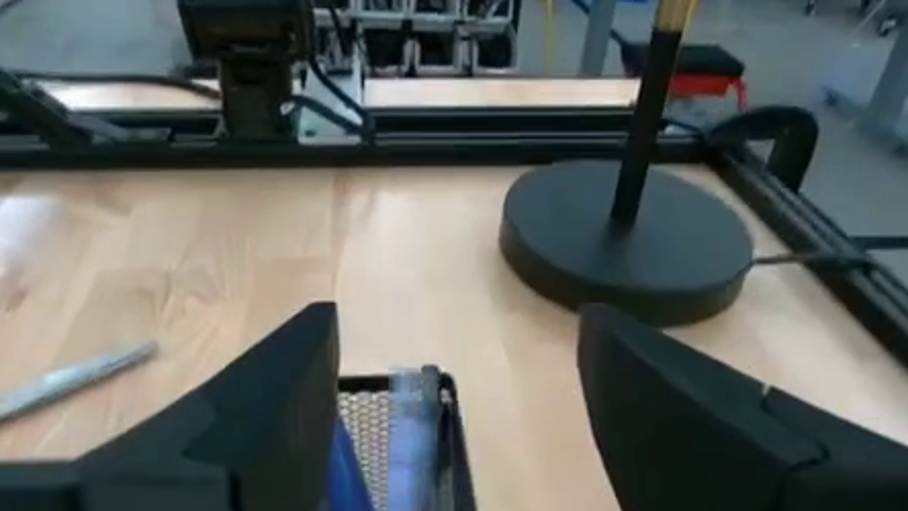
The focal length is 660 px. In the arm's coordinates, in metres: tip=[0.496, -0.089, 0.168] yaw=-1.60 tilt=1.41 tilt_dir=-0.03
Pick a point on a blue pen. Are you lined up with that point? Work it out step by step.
Blue pen: pixel (350, 467)
Going straight down, the gripper lands: below the image
Error right in the image ~ -0.021 m
Error up in the image ~ 0.041 m
Image right, in the arm's axes = (cos(yaw), sin(yaw)) = (cos(-1.60), sin(-1.60)) = (-0.029, -1.000)
Image up, in the arm's axes = (-sin(yaw), cos(yaw)) = (1.000, -0.029)
Move = error right * image right + error up * image up = -0.021 * (-0.029, -1.000) + 0.041 * (1.000, -0.029) = (0.042, 0.020) m
New position = tip + move = (0.496, -0.089) + (0.042, 0.020) = (0.538, -0.069) m
Length of the move = sqrt(0.042**2 + 0.020**2) = 0.047 m
Lined up (within 0.02 m)? 0.047 >= 0.02, so no
